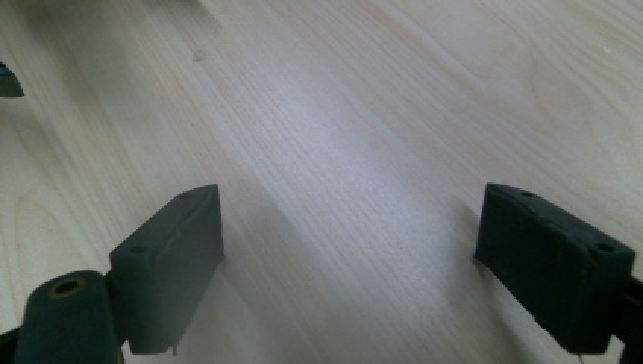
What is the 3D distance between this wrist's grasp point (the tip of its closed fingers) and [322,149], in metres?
0.020

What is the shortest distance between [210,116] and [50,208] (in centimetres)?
6.3

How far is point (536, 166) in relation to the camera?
11.1cm

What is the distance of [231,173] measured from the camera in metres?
0.115

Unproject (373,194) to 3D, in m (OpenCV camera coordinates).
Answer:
(0.018, 0.004, 0.110)

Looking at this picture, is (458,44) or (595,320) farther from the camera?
(458,44)

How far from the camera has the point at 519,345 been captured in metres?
0.092

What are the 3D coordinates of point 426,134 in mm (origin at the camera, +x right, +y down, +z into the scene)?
(38, -17, 118)

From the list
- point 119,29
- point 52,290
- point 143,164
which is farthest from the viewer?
point 119,29

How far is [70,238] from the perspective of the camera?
0.358 feet

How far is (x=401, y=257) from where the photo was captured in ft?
0.336

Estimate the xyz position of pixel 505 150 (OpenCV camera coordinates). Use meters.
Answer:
(0.064, -0.011, 0.114)

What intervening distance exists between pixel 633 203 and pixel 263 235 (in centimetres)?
11.9

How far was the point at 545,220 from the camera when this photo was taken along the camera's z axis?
0.221 feet

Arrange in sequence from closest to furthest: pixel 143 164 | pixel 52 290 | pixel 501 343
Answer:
1. pixel 52 290
2. pixel 501 343
3. pixel 143 164

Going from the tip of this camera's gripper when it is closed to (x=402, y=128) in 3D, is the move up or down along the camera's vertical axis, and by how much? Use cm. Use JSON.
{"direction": "up", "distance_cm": 2.6}

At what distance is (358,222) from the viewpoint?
4.21 inches

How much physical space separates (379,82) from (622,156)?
0.087 meters

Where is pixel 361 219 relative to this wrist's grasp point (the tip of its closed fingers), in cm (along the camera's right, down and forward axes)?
(0.4, 0.6, -0.5)

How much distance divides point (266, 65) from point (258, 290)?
0.086 meters

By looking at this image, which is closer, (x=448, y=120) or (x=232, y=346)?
(x=232, y=346)

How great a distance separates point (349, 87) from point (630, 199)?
10.1 cm

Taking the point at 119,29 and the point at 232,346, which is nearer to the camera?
the point at 232,346

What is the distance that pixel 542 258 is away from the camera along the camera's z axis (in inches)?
2.67

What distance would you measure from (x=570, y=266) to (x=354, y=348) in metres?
0.059

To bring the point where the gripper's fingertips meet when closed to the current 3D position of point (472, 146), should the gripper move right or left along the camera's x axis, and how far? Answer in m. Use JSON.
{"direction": "right", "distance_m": 0.044}

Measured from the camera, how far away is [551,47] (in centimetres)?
13.0
